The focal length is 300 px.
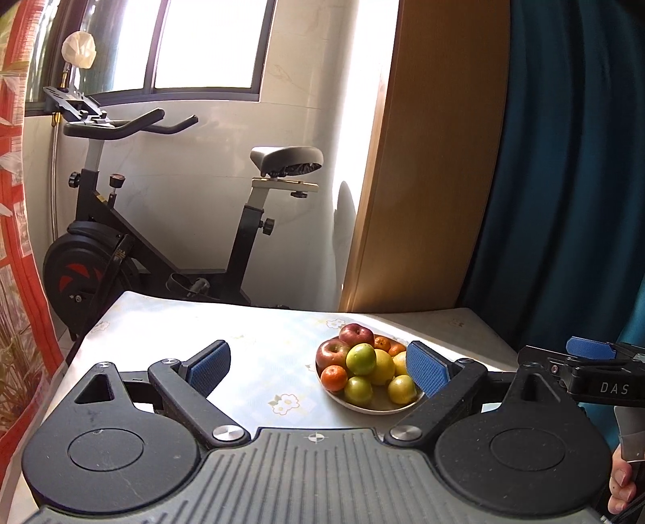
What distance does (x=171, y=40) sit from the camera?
2.836 feet

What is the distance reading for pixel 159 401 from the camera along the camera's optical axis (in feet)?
0.273

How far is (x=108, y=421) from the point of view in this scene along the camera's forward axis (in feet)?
0.175

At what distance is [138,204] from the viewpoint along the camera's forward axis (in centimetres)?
102.3

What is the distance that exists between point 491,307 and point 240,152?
100.4 centimetres

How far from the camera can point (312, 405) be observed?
0.427 meters

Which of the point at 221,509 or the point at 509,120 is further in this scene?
the point at 509,120

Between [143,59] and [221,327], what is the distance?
1.203 m

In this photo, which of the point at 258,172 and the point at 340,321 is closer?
the point at 340,321

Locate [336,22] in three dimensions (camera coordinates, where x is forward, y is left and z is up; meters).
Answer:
(0.877, -0.057, 0.992)

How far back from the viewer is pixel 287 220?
1.208m

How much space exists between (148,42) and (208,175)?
2.355 feet

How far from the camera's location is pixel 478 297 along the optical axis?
2.544 ft

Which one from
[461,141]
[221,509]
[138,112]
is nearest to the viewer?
[221,509]

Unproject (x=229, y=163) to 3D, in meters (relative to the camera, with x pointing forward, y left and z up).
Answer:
(1.049, 0.356, 0.415)

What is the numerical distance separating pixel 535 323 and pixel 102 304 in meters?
1.315

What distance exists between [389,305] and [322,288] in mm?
340

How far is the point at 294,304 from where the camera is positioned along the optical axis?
4.361 ft

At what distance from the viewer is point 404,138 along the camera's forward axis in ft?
1.806

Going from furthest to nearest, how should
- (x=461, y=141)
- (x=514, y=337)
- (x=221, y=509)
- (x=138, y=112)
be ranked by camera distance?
(x=138, y=112), (x=514, y=337), (x=461, y=141), (x=221, y=509)

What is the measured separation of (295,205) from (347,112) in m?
0.480

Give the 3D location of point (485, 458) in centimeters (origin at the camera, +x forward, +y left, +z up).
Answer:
(4.6, -3.4, -3.9)

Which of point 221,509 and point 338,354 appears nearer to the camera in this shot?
point 221,509
